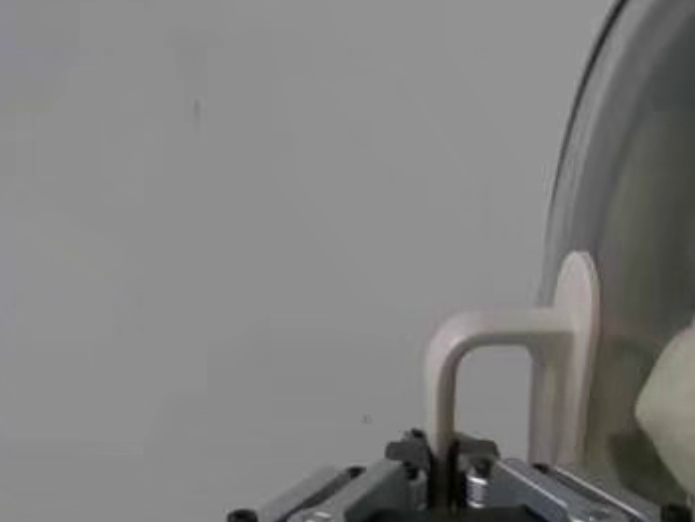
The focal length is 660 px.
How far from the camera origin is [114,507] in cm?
50.8

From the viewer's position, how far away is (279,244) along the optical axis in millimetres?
498

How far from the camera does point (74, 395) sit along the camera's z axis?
20.17 inches

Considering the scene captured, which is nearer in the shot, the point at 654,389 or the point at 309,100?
the point at 654,389

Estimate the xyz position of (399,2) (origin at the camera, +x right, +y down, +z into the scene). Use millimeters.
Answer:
(39, -188, 486)

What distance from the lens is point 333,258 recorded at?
1.623 ft

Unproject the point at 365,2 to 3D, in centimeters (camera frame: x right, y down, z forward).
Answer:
(1.4, -18.9, 48.9)

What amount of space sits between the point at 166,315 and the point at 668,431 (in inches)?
14.59

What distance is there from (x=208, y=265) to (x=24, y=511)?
23.8cm

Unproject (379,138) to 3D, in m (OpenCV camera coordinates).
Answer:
(0.025, -0.090, 0.491)

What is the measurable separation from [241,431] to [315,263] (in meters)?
0.139

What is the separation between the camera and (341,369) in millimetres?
495

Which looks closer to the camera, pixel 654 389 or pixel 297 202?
pixel 654 389

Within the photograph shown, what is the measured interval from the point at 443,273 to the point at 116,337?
0.827 ft

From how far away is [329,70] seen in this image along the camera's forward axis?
494 mm

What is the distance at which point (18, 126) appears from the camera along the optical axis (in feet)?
1.700

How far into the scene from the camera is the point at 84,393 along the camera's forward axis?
20.14 inches

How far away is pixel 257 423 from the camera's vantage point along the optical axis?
19.66 inches

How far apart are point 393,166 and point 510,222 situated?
0.097 m

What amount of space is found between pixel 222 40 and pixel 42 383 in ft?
0.959
